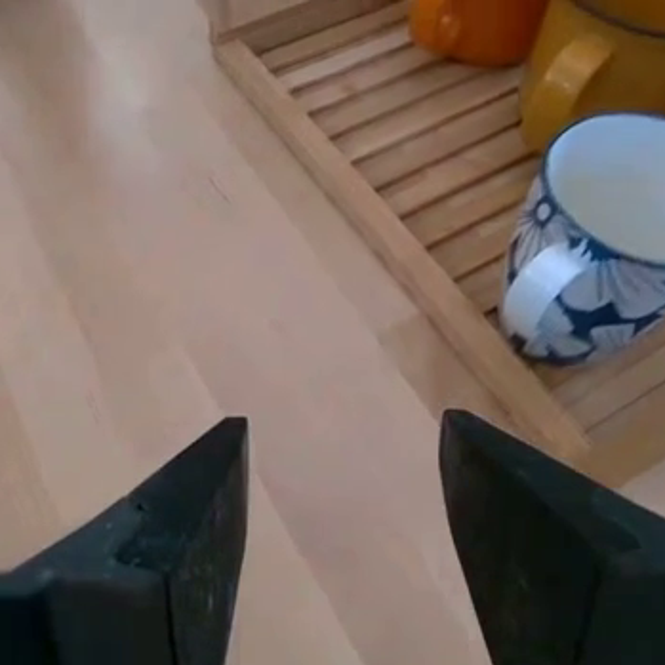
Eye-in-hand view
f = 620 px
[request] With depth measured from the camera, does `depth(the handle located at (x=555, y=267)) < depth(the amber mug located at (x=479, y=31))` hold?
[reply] yes
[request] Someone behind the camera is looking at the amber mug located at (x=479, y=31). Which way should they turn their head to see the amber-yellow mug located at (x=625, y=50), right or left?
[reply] right
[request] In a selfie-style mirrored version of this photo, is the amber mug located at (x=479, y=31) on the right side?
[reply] no
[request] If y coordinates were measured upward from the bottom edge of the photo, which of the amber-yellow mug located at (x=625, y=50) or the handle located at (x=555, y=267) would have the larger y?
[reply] the amber-yellow mug
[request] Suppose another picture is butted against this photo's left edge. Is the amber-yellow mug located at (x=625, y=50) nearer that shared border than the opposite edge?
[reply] no
